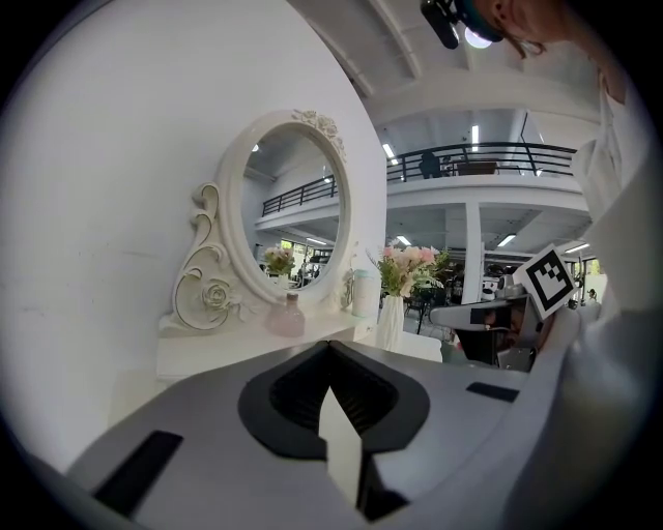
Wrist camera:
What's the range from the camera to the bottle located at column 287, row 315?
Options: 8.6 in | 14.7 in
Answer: 14.7 in
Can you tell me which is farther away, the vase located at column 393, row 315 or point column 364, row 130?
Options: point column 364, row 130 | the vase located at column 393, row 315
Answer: point column 364, row 130
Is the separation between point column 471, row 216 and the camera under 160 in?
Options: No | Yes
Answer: Yes
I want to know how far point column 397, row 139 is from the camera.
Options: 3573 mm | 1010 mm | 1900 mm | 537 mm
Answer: 3573 mm
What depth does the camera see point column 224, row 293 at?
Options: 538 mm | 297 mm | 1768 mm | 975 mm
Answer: 297 mm
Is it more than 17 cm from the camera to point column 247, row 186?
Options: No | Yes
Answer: Yes
